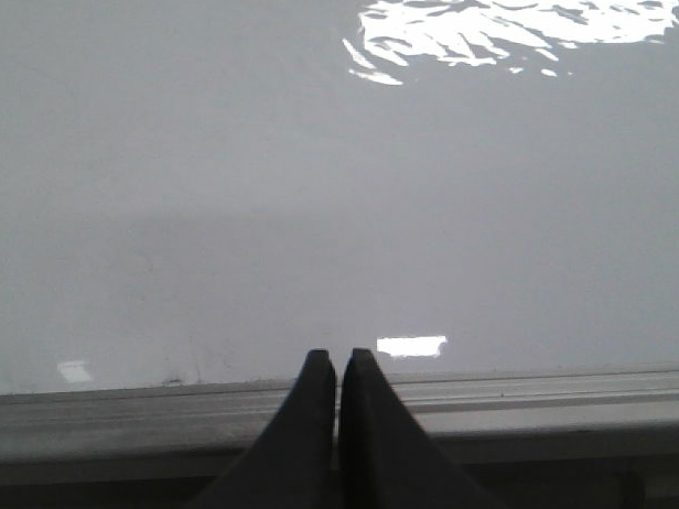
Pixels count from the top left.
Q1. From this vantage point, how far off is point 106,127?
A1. 0.192 m

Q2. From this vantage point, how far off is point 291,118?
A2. 0.194 m

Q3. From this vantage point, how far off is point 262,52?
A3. 0.194 m

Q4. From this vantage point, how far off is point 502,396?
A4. 0.174 m

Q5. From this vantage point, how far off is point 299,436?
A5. 0.079 m

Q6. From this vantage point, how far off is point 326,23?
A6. 0.196 m

